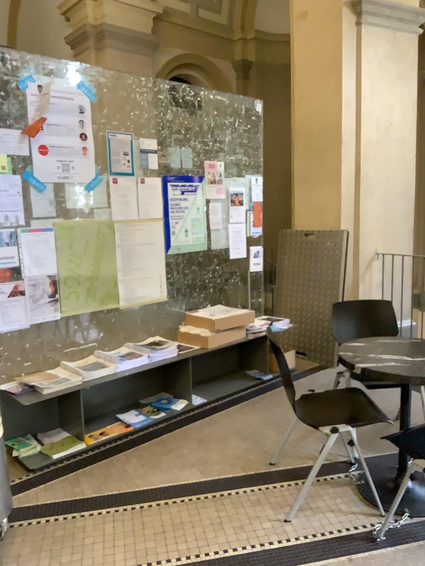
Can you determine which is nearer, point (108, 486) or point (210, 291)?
point (108, 486)

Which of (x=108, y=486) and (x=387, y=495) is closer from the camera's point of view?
(x=387, y=495)

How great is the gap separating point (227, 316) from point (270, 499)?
1.62 m

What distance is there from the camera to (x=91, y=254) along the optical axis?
10.5ft

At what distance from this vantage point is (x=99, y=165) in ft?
10.5

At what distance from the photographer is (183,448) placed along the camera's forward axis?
2873 millimetres

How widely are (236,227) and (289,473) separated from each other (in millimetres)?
2203

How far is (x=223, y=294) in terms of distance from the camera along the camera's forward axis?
13.6ft

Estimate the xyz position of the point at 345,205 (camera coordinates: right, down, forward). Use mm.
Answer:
(1218, -700, 4371)

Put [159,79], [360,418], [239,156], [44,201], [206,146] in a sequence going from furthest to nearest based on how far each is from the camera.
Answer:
1. [239,156]
2. [206,146]
3. [159,79]
4. [44,201]
5. [360,418]

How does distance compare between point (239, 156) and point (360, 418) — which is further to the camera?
point (239, 156)

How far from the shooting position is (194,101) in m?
3.71

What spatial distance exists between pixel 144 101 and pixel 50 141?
2.63ft

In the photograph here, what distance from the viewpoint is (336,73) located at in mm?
4191

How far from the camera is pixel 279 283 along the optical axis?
15.9ft

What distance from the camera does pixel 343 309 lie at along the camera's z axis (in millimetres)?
3129

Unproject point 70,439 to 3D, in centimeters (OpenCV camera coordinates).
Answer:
(-88, 98, 292)

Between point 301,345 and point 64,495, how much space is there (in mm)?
2634

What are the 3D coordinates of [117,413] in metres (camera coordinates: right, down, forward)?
(-0.67, 0.92, 3.30)

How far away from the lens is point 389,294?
4.66 meters

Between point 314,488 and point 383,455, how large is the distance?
0.43 meters

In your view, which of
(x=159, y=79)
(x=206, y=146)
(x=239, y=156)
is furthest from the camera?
(x=239, y=156)

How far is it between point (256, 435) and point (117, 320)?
1.26 m
